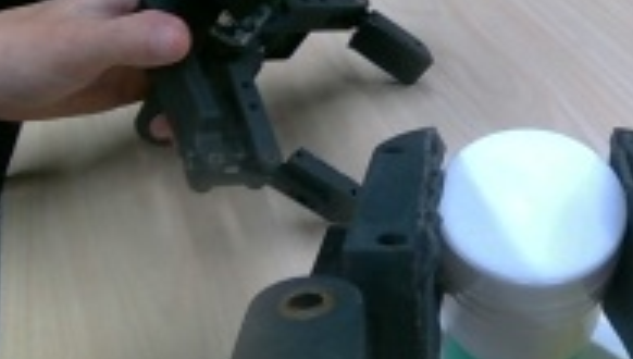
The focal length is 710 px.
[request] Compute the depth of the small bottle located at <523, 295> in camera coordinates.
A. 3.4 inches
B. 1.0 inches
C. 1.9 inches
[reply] A. 3.4 inches
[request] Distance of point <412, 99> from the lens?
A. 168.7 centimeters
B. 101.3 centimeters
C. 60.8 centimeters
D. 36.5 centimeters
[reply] D. 36.5 centimeters
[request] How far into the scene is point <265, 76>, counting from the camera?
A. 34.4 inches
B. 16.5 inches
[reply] B. 16.5 inches
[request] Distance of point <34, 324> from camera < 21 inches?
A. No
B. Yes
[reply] B. Yes
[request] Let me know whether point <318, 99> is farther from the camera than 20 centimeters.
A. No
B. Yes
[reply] B. Yes
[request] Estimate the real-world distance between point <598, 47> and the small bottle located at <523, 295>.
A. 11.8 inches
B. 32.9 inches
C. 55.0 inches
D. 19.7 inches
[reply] A. 11.8 inches
